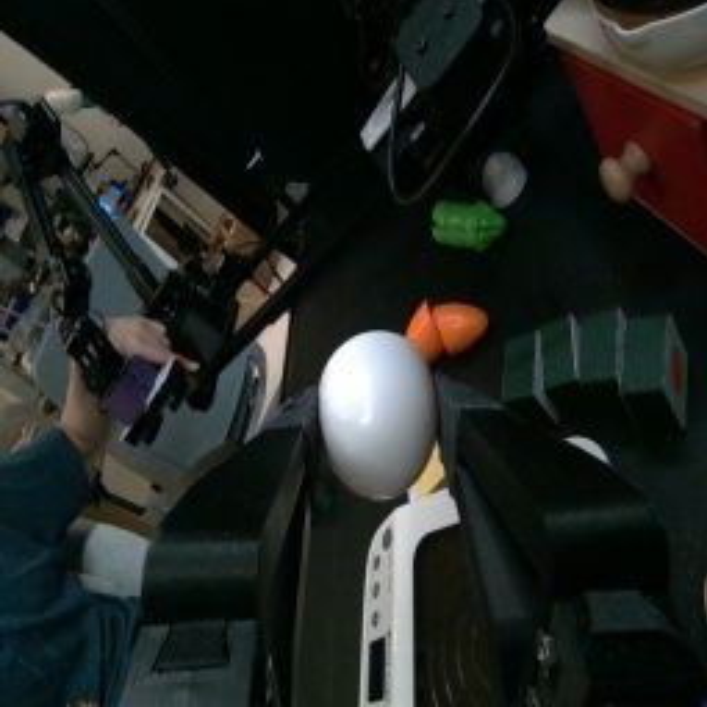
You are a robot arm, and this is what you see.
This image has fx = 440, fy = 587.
Prompt: Assess if the surface at (x=383, y=622) is at a larger distance from the camera than the person. (Y/N)
Response: N.

